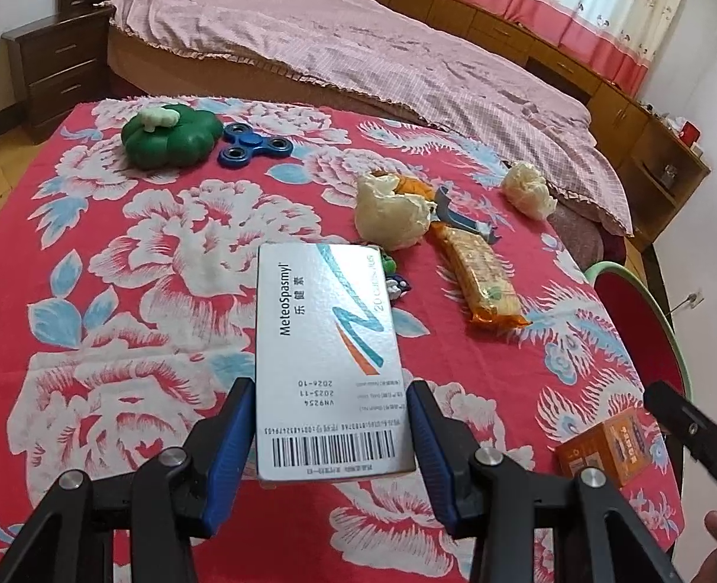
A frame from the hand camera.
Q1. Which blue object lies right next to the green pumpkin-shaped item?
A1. A fidget spinner

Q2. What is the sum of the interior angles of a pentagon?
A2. The interior angles of a pentagon add up to 540 degrees.

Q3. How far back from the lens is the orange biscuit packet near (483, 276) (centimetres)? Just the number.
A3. 25.1

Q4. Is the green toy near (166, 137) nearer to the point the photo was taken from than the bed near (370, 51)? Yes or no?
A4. Yes.

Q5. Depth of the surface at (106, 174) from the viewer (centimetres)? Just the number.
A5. 23.9

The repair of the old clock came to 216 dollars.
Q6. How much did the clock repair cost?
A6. 216 dollars

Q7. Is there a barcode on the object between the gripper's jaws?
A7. Yes, there is

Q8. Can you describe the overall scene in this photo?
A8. A gripper holds a white box above a table covered with a red floral cloth, where several small items are scattered. Behind the table is a bed with a pink cover, along with wooden furniture and a curtained window.

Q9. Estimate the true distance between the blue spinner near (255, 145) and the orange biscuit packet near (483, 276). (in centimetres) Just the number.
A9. 22.3

